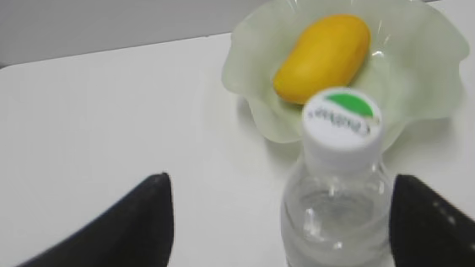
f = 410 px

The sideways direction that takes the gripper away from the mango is left.
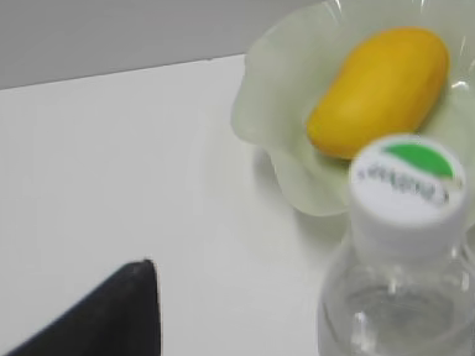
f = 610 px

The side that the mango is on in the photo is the right.
